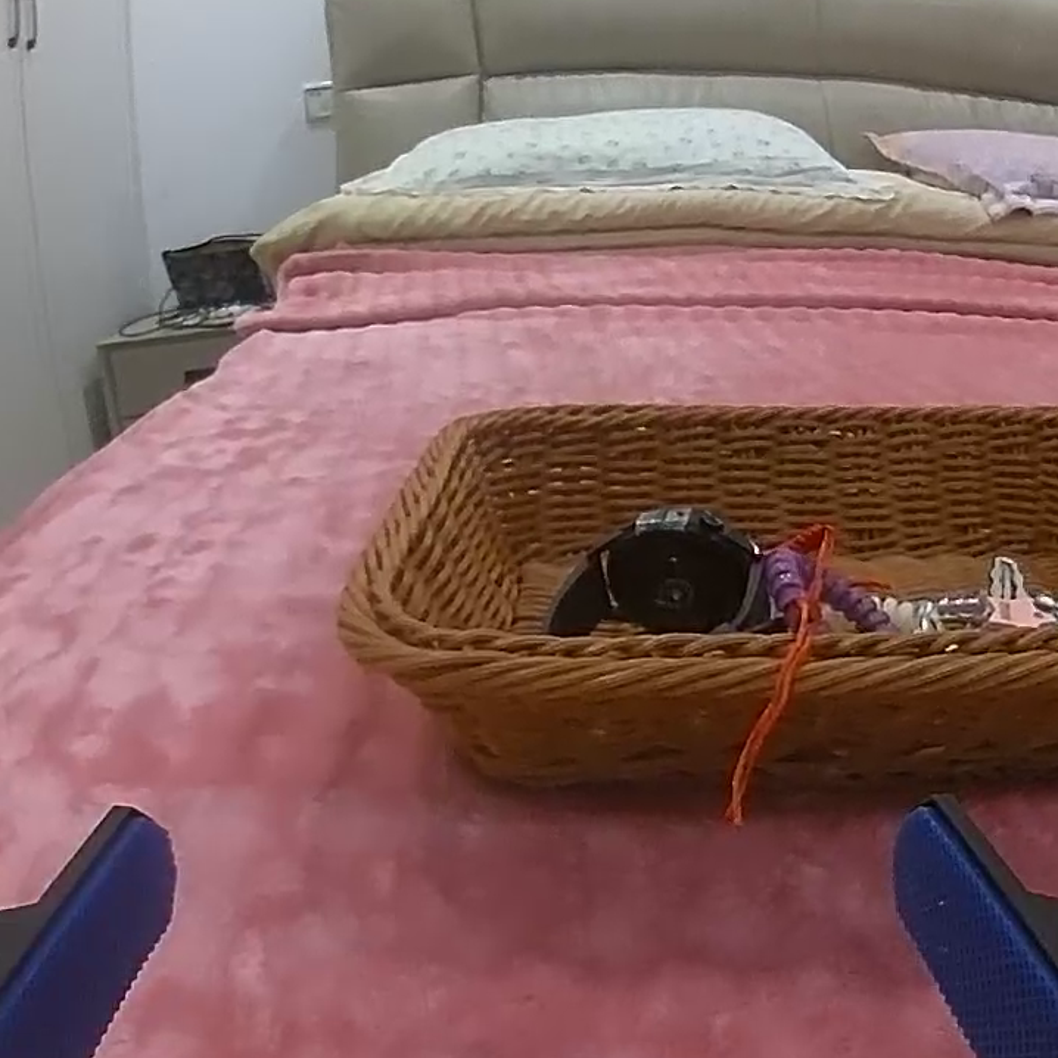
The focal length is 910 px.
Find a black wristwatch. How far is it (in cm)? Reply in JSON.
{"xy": [680, 573], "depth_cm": 26.8}
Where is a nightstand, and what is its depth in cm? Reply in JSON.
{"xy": [148, 360], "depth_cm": 162.1}
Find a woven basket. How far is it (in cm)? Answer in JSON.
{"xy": [606, 706], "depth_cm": 21.3}
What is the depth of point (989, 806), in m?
0.222
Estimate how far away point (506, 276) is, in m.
1.041
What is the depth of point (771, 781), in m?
0.238
